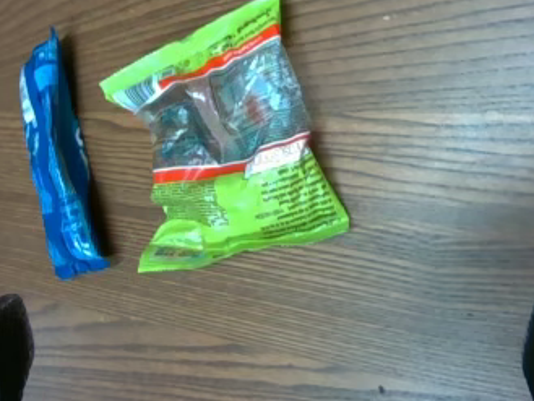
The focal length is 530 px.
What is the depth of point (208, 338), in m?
0.382
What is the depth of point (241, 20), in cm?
35.3
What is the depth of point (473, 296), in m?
0.303
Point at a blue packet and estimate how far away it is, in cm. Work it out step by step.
Pixel: (60, 172)
Opposite edges: (35, 50), (81, 272)
Apparent size = √((81 − 35)² + (272 − 50)²) = 227 px
True size ≈ 18.4 cm
Distance from the camera = focal length × true size ÷ apparent size = 530 × 18.4 ÷ 227 = 43.0 cm
